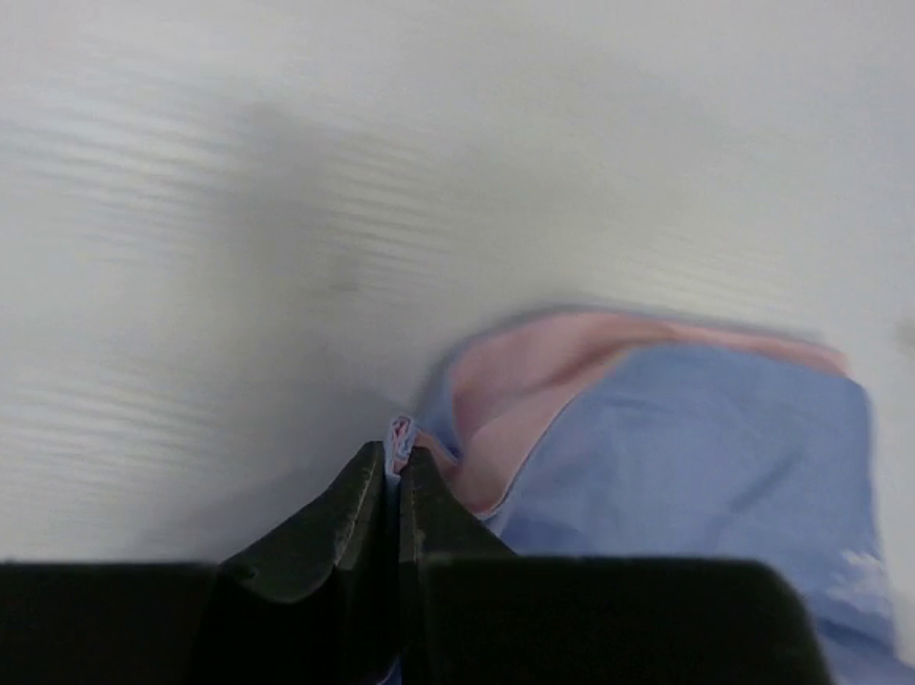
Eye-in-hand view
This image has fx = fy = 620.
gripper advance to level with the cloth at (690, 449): 22 mm
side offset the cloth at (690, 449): 87 mm to the right
